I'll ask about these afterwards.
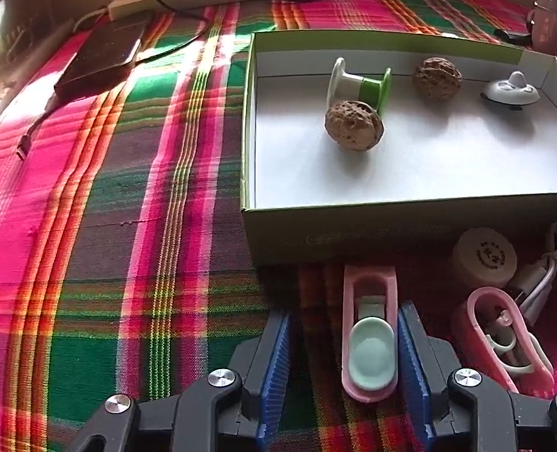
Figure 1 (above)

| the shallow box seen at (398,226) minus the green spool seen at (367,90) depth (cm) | -5.2 |
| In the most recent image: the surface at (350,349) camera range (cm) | 11.1 |
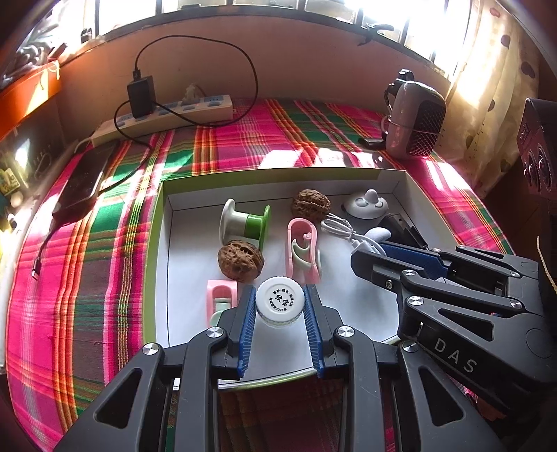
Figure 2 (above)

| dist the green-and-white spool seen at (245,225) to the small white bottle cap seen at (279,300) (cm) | 5.8 |
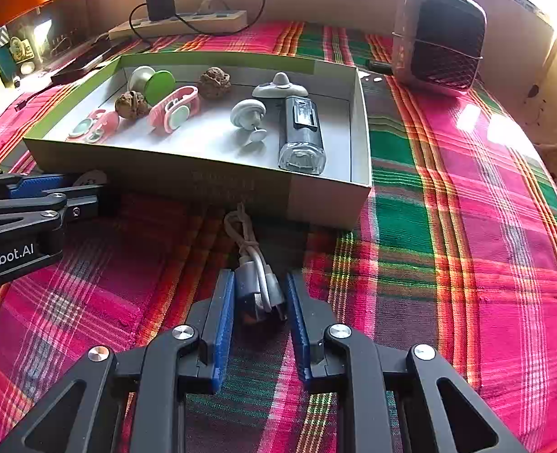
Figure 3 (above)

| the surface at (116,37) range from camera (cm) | 35.6 |
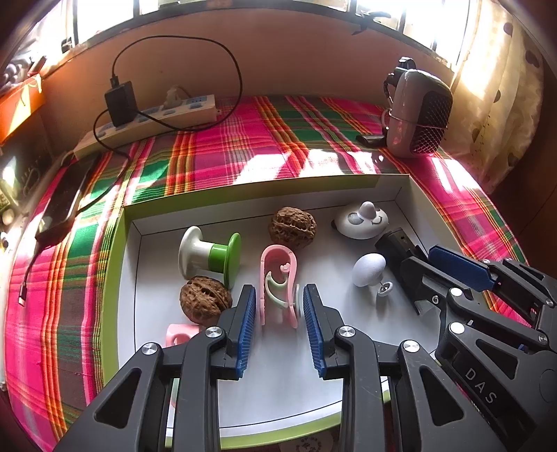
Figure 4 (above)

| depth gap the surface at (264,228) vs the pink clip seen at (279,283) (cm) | 3.7 |
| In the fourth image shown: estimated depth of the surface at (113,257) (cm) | 10.2 |
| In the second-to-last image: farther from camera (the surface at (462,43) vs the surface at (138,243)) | surface at (462,43) |
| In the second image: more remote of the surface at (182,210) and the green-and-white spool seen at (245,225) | surface at (182,210) |
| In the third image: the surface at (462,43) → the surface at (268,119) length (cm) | 24.3 |
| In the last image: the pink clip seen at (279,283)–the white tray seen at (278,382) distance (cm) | 5.9 |
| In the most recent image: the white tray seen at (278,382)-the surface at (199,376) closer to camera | surface at (199,376) |
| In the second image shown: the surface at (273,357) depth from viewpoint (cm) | 11.5 |
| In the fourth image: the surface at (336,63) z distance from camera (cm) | 32.8 |
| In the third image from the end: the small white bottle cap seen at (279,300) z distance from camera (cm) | 10.9 |
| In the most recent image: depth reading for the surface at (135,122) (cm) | 23.7 |
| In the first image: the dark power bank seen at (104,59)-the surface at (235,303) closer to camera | surface at (235,303) |
